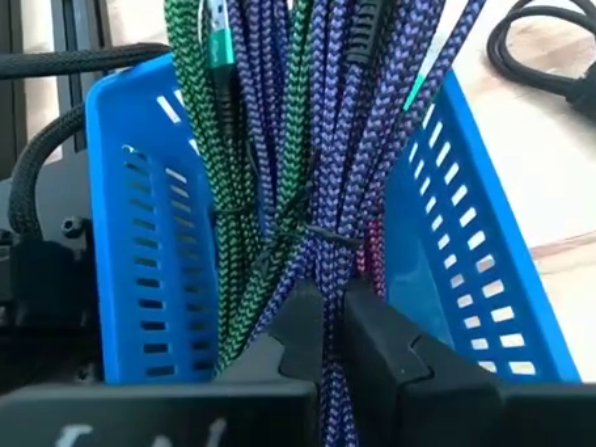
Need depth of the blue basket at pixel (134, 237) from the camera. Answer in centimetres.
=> About 14.6 centimetres.
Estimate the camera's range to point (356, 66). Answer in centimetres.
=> About 9.6 centimetres.
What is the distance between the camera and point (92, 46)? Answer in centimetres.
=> About 21.7 centimetres.
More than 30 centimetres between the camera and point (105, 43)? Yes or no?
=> No.
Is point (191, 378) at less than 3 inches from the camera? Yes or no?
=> No.
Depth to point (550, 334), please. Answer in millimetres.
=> About 100 millimetres.
